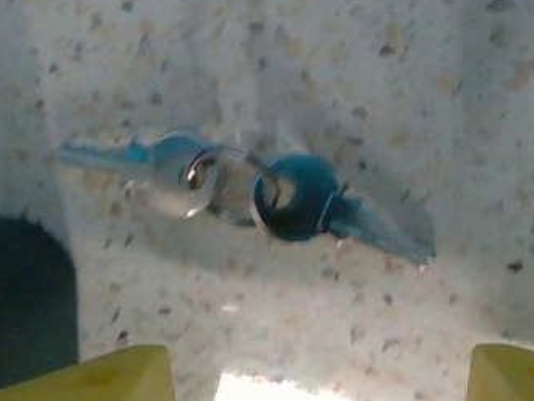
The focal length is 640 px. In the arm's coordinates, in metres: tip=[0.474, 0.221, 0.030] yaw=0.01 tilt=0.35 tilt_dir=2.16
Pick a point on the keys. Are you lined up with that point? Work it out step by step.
Keys: at (242, 185)
Where the gripper would land: (335, 329)
Offset right in the image: about -0.016 m
Offset up in the image: about 0.025 m
Image right, in the arm's axes = (cos(yaw), sin(yaw)) = (cos(0.01), sin(0.01)) = (1.000, 0.010)
Image up, in the arm's axes = (-sin(yaw), cos(yaw)) = (-0.010, 1.000)
Move = offset right * image right + offset up * image up = -0.016 * (1.000, 0.010) + 0.025 * (-0.010, 1.000) = (-0.016, 0.025) m
Goal = tip + move = (0.474, 0.221) + (-0.016, 0.025) = (0.458, 0.246) m
Length of the move = sqrt((-0.016)^2 + 0.025^2) = 0.030 m
Lined up (within 0.02 m)? 0.030 >= 0.02, so no
